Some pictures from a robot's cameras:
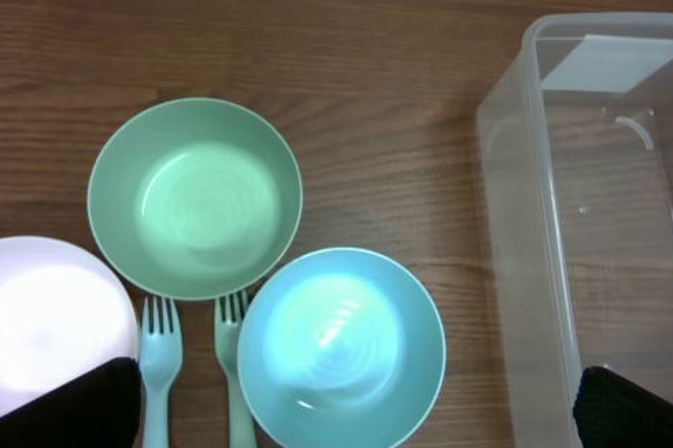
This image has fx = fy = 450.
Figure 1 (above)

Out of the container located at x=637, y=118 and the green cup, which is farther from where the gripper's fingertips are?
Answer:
The container
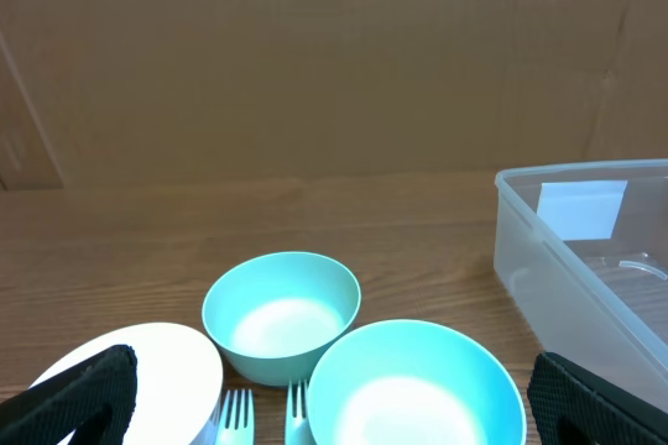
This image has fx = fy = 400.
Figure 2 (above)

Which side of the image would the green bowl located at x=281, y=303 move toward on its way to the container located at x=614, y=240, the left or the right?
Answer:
Right
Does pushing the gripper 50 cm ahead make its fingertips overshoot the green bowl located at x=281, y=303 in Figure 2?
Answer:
Yes
